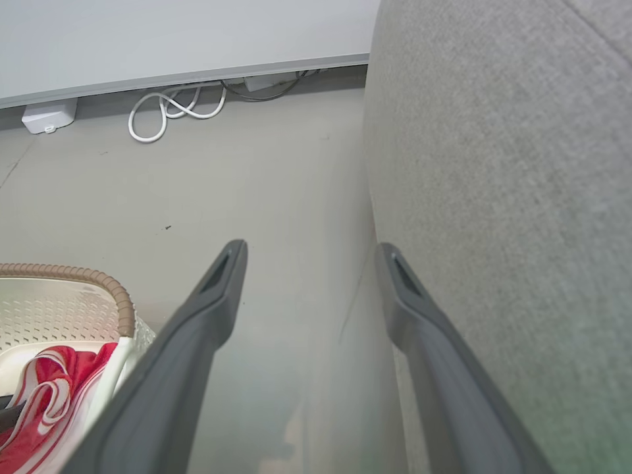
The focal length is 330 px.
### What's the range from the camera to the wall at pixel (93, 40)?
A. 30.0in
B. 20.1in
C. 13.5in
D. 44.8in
B

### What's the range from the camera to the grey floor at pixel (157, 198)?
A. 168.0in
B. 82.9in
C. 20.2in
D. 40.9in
C

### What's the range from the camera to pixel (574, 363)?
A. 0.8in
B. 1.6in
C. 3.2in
C

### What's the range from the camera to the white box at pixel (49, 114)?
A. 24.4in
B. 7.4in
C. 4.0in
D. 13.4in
A

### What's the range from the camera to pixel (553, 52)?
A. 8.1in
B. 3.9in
B

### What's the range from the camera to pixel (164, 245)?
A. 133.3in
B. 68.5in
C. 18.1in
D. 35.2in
C

